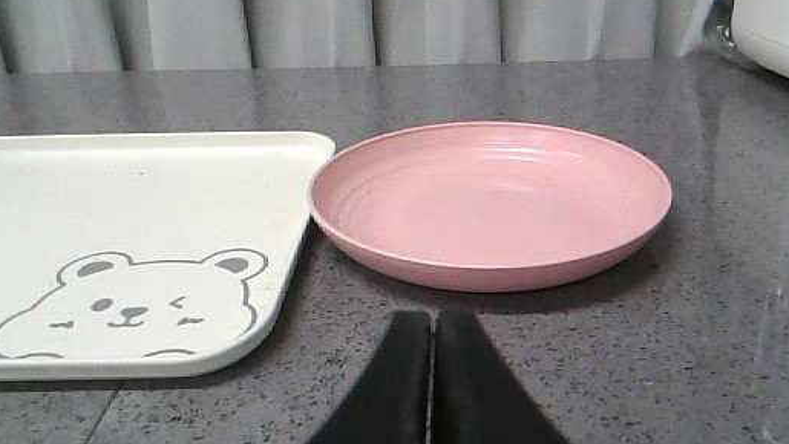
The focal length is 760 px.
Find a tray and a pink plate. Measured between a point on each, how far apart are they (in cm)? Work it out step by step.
Tray: at (109, 254), depth ≈ 40.4 cm
Pink plate: at (477, 207), depth ≈ 44.1 cm
Offset across the image ≈ 19.8 cm
Depth offset = 44.1 - 40.4 = 3.7 cm
Straight-line distance = √(offset across the image² + depth offset²) = √(19.8² + 3.7²) = 20.1 cm
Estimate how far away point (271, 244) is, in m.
0.41
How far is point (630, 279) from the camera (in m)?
0.37
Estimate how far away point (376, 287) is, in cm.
37.1
